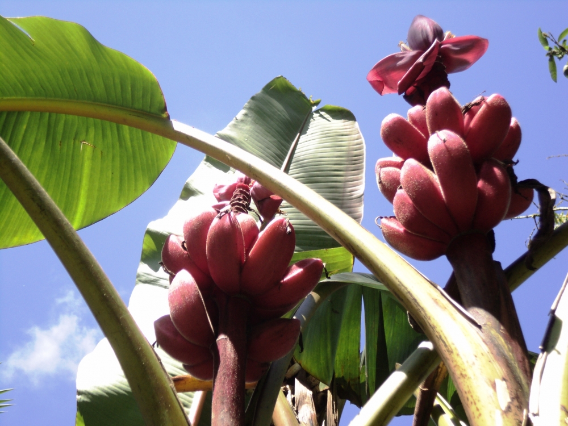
Operator: the camera and the spot at (114, 63) less than 18 inches apart? True or false?
Robot: False
Operator: How far does the camera sit from the red banana bunch at (232, 274), in inches?
Robot: Around 20.3 inches
Operator: What's the range from the camera to the red banana at (455, 175), in inches?
Robot: Around 19.7 inches
Operator: Does the spot at (456, 124) lie farther from the camera than the spot at (58, 221)? True or false?
Robot: True
